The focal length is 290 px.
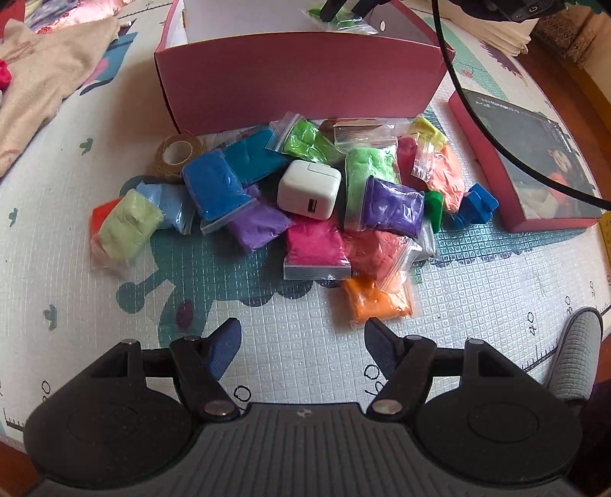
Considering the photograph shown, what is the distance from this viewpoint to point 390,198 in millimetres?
210

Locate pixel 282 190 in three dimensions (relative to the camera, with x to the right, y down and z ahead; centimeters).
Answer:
(-1.5, -4.7, 21.0)

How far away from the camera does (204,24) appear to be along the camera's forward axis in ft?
0.921

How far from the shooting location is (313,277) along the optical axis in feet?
0.671

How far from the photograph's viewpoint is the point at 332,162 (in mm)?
238

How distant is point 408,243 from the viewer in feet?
0.685

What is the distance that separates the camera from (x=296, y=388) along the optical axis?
0.642ft

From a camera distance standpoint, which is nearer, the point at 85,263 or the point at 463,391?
the point at 463,391

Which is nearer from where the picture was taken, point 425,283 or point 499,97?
point 425,283

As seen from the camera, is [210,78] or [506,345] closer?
[210,78]

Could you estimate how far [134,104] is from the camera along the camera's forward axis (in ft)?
0.880

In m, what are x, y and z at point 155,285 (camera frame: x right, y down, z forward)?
(-0.119, 0.024, 0.208)

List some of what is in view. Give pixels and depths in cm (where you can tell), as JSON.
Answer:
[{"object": "held bag", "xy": [339, 19], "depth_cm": 22.3}, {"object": "pink-edged book", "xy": [531, 161], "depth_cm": 27.2}, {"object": "white charger", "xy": [309, 189], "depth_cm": 20.5}, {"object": "box", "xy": [302, 76], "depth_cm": 21.8}, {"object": "black cable", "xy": [473, 113]}, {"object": "beige cloth", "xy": [42, 80]}]

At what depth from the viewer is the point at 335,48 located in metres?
0.192

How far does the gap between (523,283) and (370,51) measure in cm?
28.6

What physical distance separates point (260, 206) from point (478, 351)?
0.597ft

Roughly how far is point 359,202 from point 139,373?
184 mm
